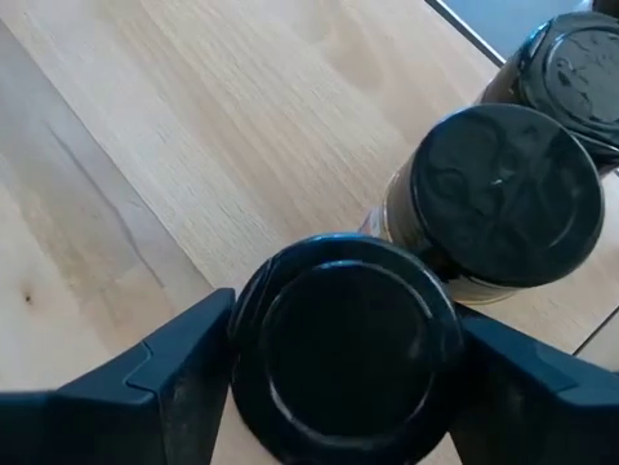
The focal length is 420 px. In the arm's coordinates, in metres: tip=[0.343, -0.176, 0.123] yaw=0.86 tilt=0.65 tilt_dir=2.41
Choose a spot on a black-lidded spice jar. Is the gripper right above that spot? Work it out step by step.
Black-lidded spice jar: at (344, 342)
Spot straight below the gripper: (327, 304)
Error right in the image ≈ 0.000 m
Error up in the image ≈ -0.011 m
Image right, in the arm's axes = (cos(yaw), sin(yaw)) = (cos(0.86), sin(0.86)) = (0.652, 0.758)
Image up, in the arm's axes = (-sin(yaw), cos(yaw)) = (-0.758, 0.652)
Move = error right × image right + error up × image up = 0.000 × (0.652, 0.758) + (-0.011) × (-0.758, 0.652) = (0.008, -0.007) m
Target = tip + move = (0.343, -0.176) + (0.008, -0.007) = (0.351, -0.183) m
Length of the move = √(0.008² + (-0.007)²) = 0.011 m
Lined up (within 0.02 m)? 0.011 < 0.02, so yes
